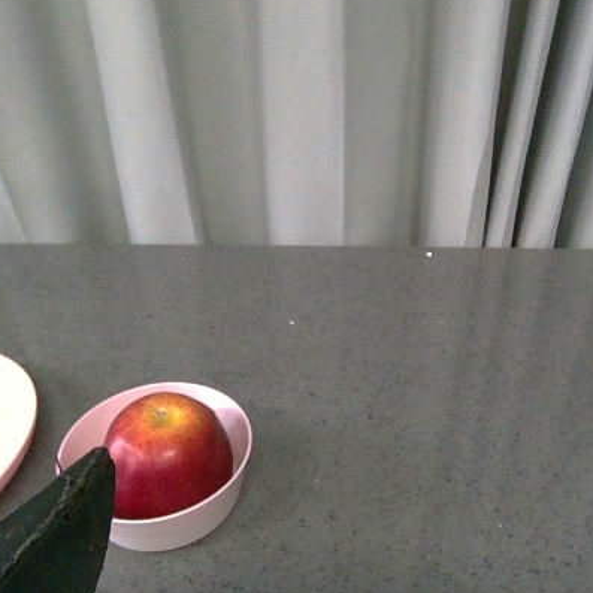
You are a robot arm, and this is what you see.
Along the tool axis, the apple at (x=166, y=442) sits beyond the tool tip by 18.2 cm.
In the photo, the bowl at (x=169, y=532) is found to the left of the gripper.
To line up with the apple at (x=166, y=442), the gripper must shift left.
The fingertips would draw level with the bowl at (x=169, y=532) after a forward move of 16.5 cm.
